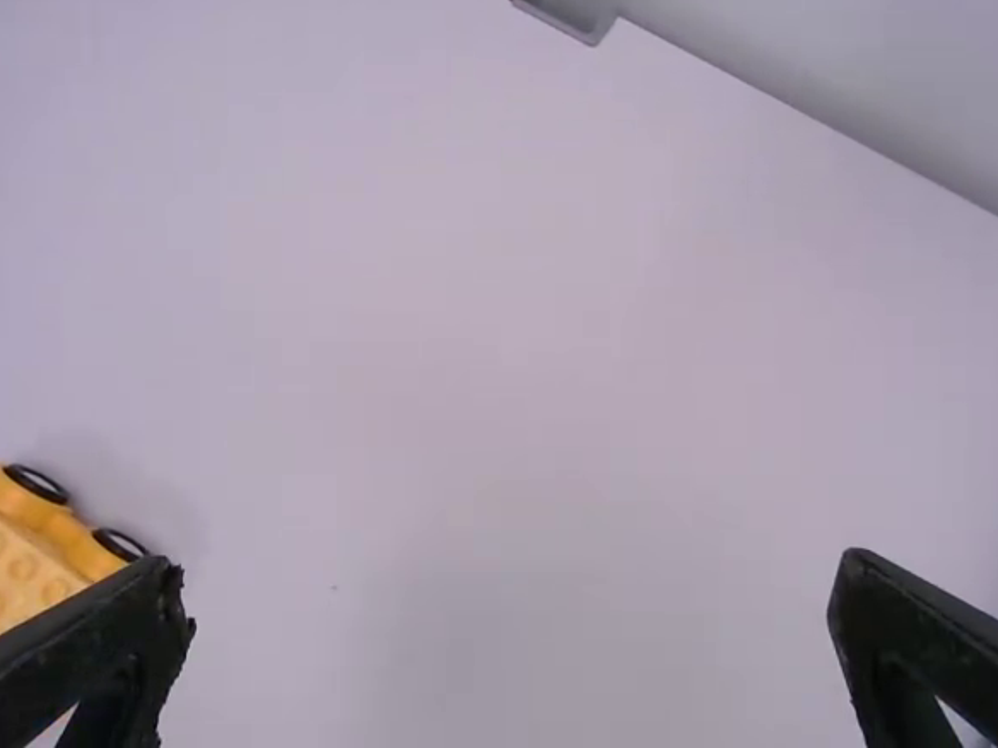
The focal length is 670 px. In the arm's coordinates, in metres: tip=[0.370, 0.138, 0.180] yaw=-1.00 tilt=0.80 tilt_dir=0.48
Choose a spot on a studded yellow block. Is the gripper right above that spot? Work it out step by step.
Studded yellow block: at (24, 552)
Spot straight below the gripper: (464, 588)
Error right in the picture: about -0.169 m
Error up in the picture: about 0.012 m
Picture right, in the arm's axes = (cos(yaw), sin(yaw)) = (cos(-1.00), sin(-1.00)) = (0.540, -0.841)
Picture up, in the arm's axes = (-sin(yaw), cos(yaw)) = (0.841, 0.540)
Move = error right * picture right + error up * picture up = -0.169 * (0.540, -0.841) + 0.012 * (0.841, 0.540) = (-0.081, 0.149) m
Goal = tip + move = (0.370, 0.138) + (-0.081, 0.149) = (0.289, 0.287) m
Length of the move = sqrt((-0.081)^2 + 0.149^2) = 0.170 m
Lined up (within 0.02 m)? 0.170 >= 0.02, so no
